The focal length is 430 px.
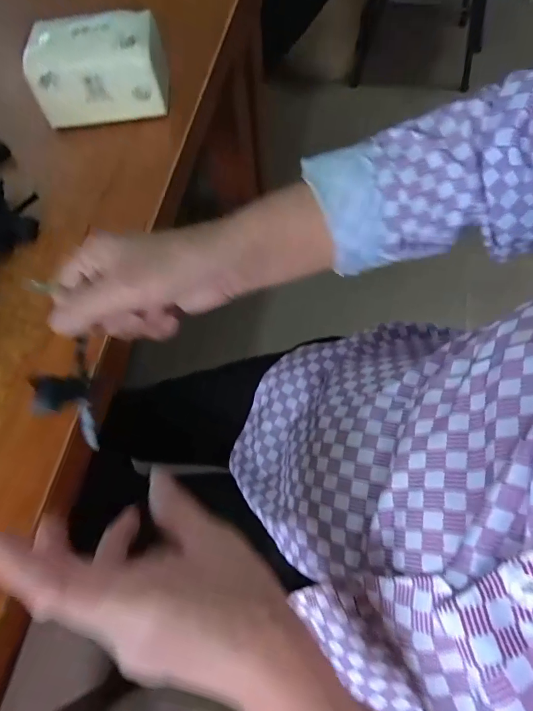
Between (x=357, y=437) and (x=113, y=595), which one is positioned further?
(x=357, y=437)

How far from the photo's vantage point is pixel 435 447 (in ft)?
0.787

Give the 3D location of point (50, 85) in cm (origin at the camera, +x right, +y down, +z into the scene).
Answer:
(-22.5, -28.2, 45.8)

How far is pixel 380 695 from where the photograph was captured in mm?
276

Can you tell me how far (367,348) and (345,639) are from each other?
234 millimetres

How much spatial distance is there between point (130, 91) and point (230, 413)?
379 millimetres

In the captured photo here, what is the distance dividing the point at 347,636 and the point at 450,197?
0.298 m

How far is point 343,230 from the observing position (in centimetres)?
29.3

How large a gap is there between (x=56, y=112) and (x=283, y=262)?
0.367 meters

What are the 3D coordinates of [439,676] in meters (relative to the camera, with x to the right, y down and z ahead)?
(0.087, 0.161, 0.214)

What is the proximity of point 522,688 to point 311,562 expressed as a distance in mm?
143

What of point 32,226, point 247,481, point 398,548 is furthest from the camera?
point 32,226

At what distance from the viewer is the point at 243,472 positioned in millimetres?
403

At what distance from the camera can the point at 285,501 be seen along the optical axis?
0.331 metres

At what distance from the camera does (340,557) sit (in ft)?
0.883

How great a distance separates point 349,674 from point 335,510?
0.110m

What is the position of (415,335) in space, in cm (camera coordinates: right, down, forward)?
(14.7, -1.9, 42.8)

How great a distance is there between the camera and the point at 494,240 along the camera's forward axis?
0.322 m

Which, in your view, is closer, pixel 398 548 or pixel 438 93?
pixel 398 548

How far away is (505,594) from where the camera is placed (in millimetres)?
176

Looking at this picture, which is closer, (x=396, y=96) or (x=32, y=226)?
(x=32, y=226)

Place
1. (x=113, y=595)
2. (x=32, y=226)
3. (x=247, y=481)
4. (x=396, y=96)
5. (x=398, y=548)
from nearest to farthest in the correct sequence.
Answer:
(x=113, y=595) → (x=398, y=548) → (x=247, y=481) → (x=32, y=226) → (x=396, y=96)

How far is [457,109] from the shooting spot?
0.288 meters
